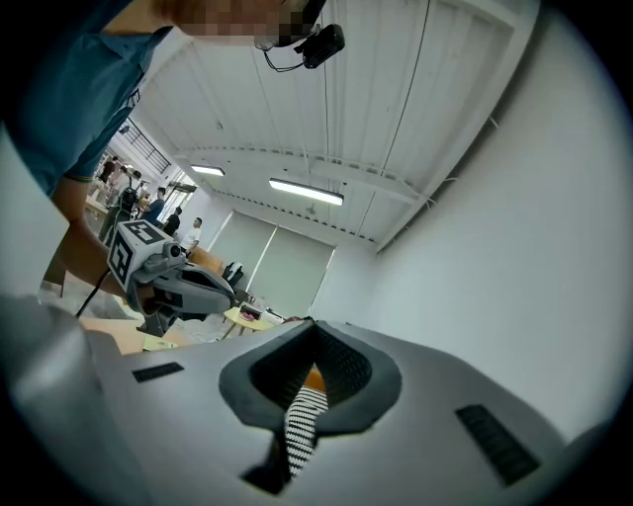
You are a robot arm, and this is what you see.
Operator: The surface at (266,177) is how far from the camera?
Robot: Roughly 2.492 m
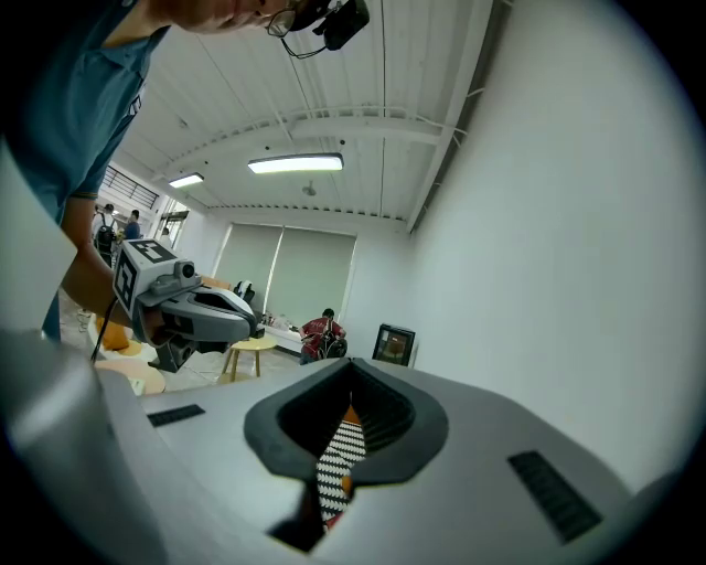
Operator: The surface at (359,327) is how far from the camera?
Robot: Roughly 2.620 m
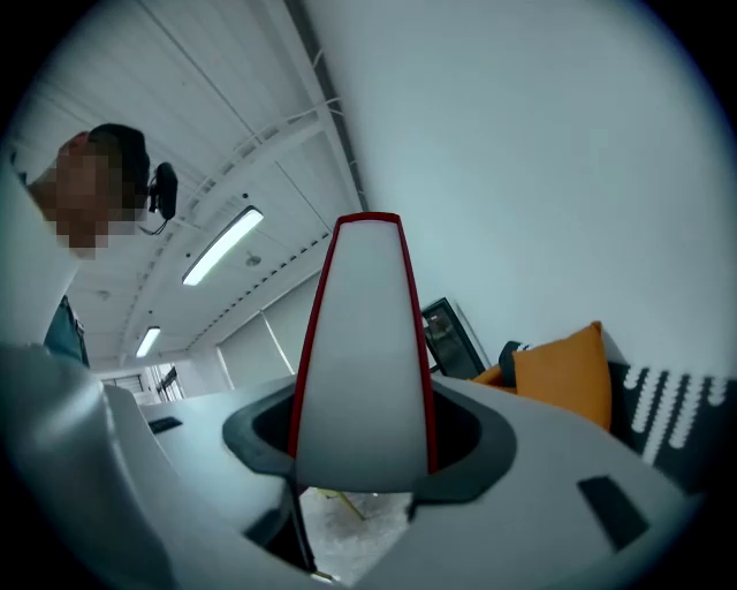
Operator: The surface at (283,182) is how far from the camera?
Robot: Roughly 1.447 m
